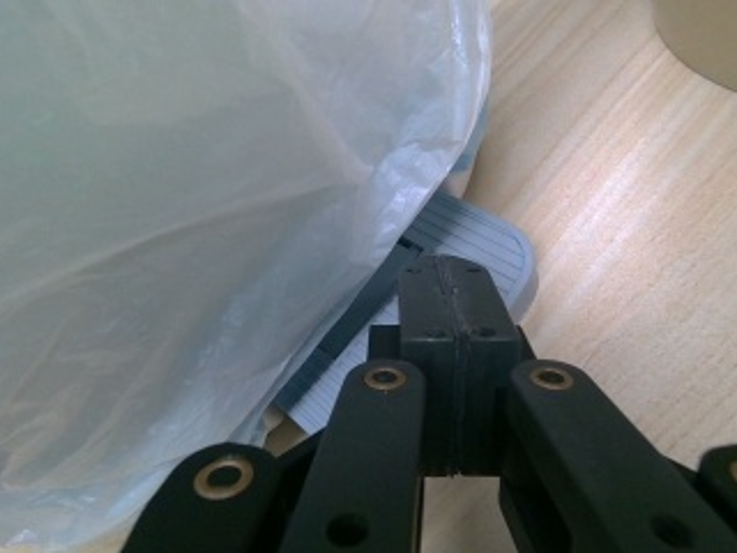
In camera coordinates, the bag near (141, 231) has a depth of 2.7 in.
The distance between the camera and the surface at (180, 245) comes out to 3.0 in.
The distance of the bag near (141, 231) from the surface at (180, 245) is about 0.3 in.
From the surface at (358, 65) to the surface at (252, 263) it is 1.6 in.
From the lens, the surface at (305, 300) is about 4.1 in away.
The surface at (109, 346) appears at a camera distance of 3.3 in.
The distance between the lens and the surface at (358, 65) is 3.5 in.
